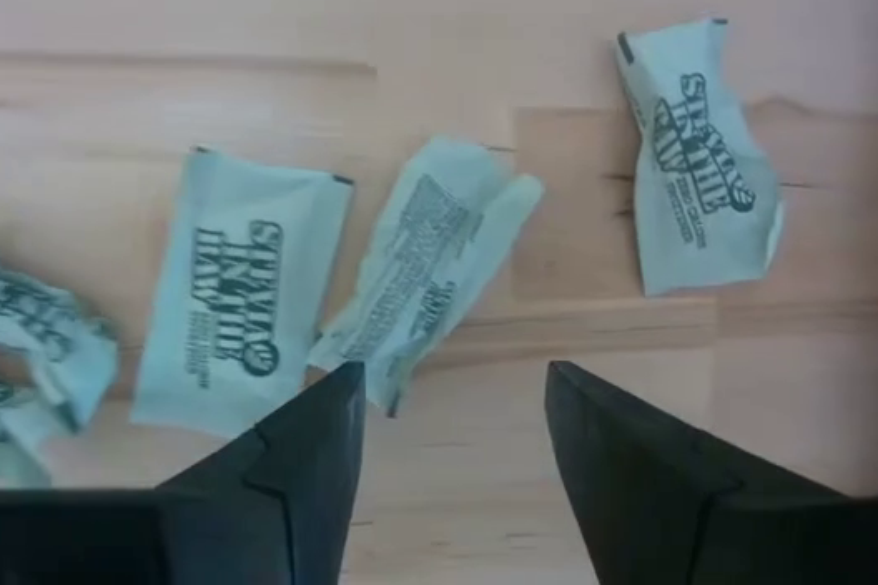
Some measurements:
The up/down offset of the pale green sachet at 458,210 from the tool axis, in the tool frame, is 3.0 centimetres up.
Ignoring sideways offset, the pale green sachet at 458,210 is ahead of the fingertips along the tool axis by 2.4 centimetres.
